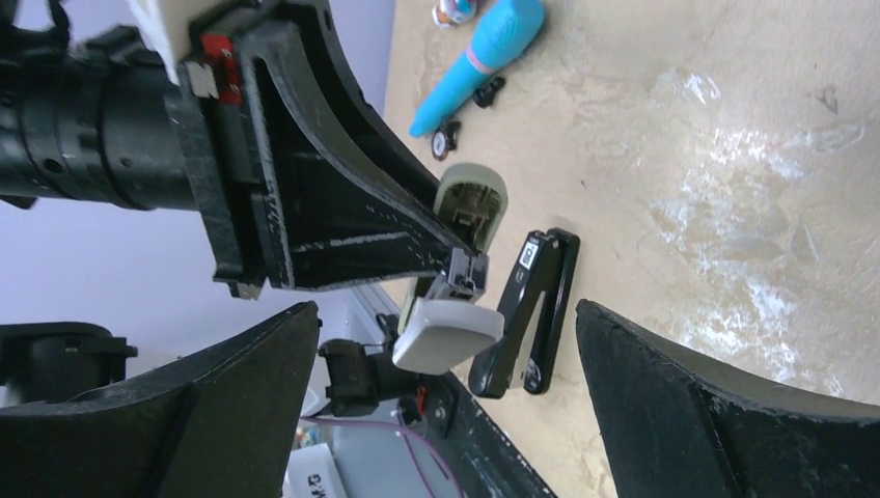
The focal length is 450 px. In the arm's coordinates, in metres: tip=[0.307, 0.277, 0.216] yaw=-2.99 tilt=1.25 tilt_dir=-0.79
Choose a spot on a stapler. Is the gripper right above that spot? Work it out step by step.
Stapler: at (532, 283)
Spot straight below the gripper: (442, 334)
Gap right in the picture ~ -0.144 m, ignoring height (the point only appears right of the landing spot because of the viewpoint)
Gap up in the picture ~ 0.015 m
Picture right, in the arm's axes = (cos(yaw), sin(yaw)) = (cos(-2.99), sin(-2.99)) = (-0.989, -0.151)
Picture up, in the arm's axes = (-sin(yaw), cos(yaw)) = (0.151, -0.989)
Move = gap right * picture right + gap up * picture up = -0.144 * (-0.989, -0.151) + 0.015 * (0.151, -0.989) = (0.145, 0.007) m
New position = tip + move = (0.307, 0.277) + (0.145, 0.007) = (0.452, 0.284) m
Distance to move = sqrt(0.145**2 + 0.007**2) = 0.145 m
Lined up (within 0.02 m)? 0.145 >= 0.02, so no
